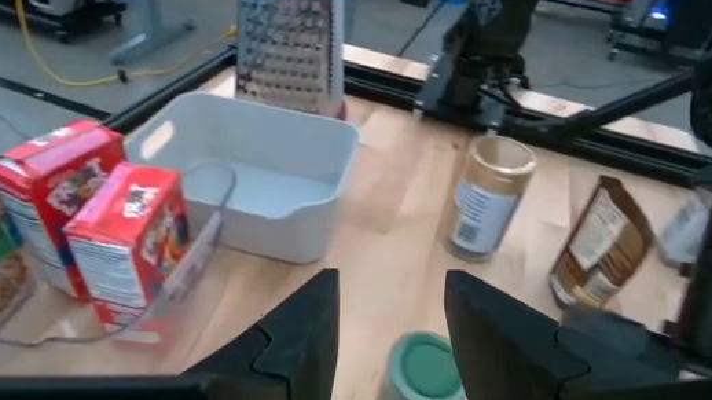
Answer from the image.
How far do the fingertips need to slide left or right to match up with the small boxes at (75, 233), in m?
Left: 0.169 m.

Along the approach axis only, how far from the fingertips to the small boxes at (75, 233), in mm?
Approximately 135 mm.

